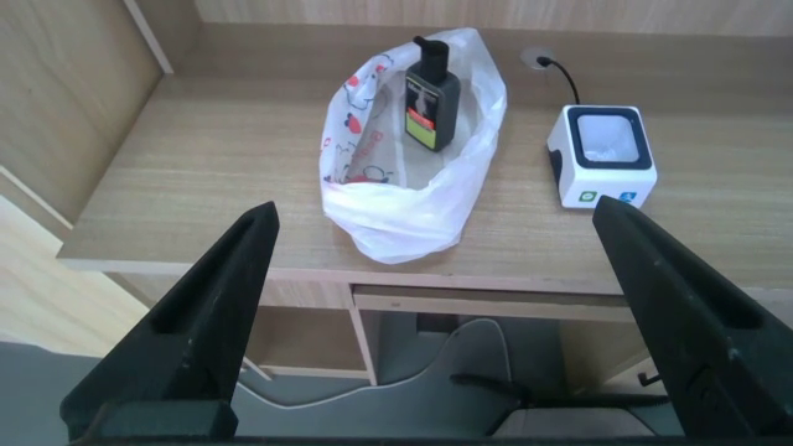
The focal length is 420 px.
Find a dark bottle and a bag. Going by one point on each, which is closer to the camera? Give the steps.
Dark bottle: pixel (434, 84), depth ≈ 46.9 cm
Bag: pixel (400, 190), depth ≈ 38.5 cm
Depths: 38.5 < 46.9
Closer to the camera: bag
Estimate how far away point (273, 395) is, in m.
1.052
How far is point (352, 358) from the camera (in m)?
0.989
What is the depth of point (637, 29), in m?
0.689
